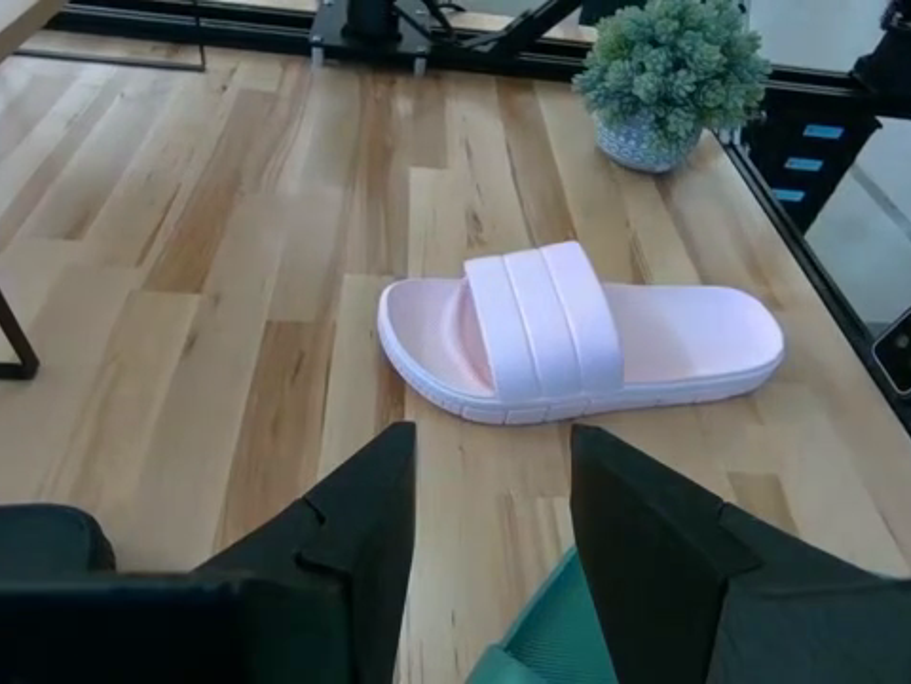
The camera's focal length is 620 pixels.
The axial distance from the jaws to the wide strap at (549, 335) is 218 millimeters.
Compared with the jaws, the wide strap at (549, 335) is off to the right.
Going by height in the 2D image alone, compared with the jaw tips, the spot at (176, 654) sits lower.
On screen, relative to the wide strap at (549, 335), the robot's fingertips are lower.
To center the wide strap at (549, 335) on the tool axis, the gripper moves 44 millimeters to the right and 52 millimeters down.
